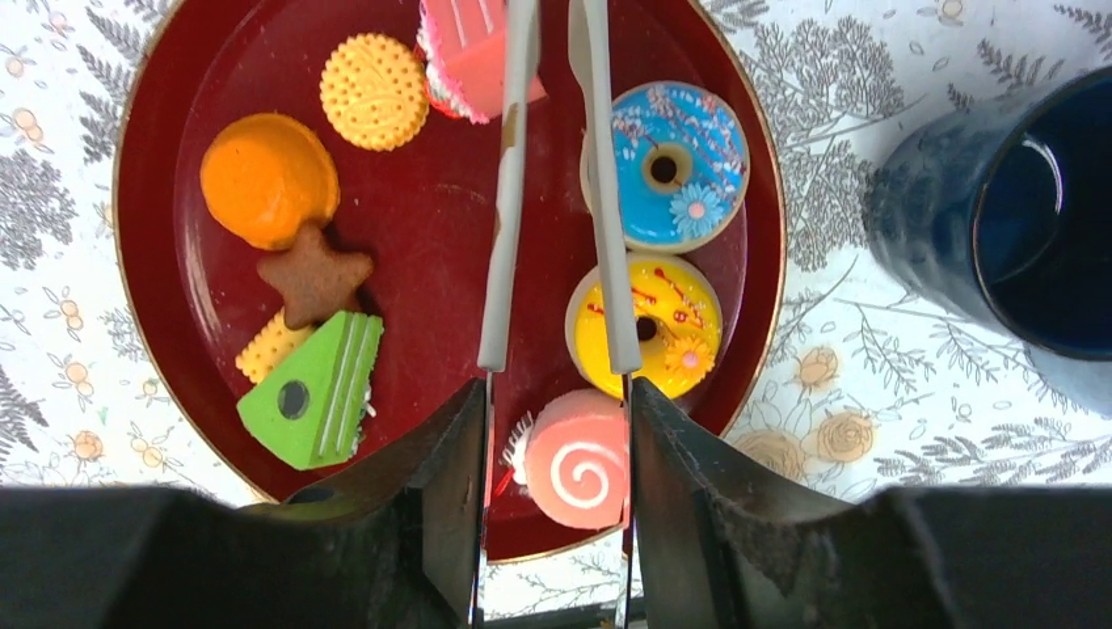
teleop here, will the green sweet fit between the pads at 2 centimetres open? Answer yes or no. no
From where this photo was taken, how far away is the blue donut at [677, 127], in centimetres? 22.0 centimetres
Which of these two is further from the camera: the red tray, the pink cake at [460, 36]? the red tray
